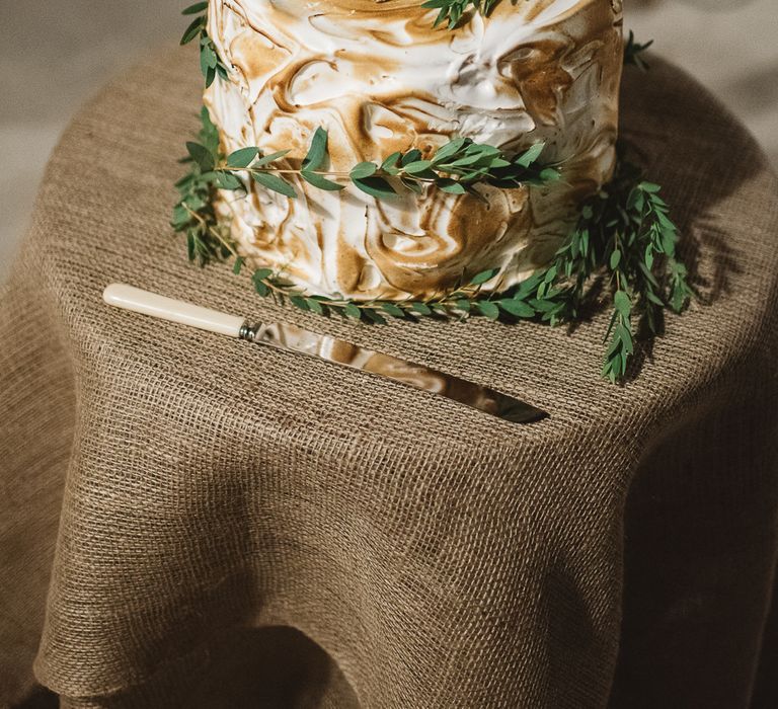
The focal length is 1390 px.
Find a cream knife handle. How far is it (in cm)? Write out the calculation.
Position in the image: (172, 310)
Opposite edges: (103, 291), (240, 328)
Size in pixels = sqrt((240 - 103)^2 + (328 - 291)^2) = 142 px
True size ≈ 9.2 cm
Depth = focal length * true size / size in pixels = 1390 * 9.2 / 142 = 90.1 cm
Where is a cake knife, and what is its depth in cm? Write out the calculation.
Position in the image: (324, 350)
Opposite edges: (105, 290), (546, 414)
Size in pixels = sqrt((546 - 105)^2 + (414 - 290)^2) = 458 px
True size ≈ 29.0 cm
Depth = focal length * true size / size in pixels = 1390 * 29.0 / 458 = 88.0 cm
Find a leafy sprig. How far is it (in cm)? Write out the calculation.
Position in the image: (549, 295)
Opposite edges: (172, 222), (687, 283)
Size in pixels = sqrt((687 - 172)^2 + (283 - 222)^2) = 519 px
True size ≈ 33.9 cm
Depth = focal length * true size / size in pixels = 1390 * 33.9 / 519 = 90.8 cm
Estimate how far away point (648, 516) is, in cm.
105.4
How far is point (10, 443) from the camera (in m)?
1.006
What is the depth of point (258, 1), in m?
0.807
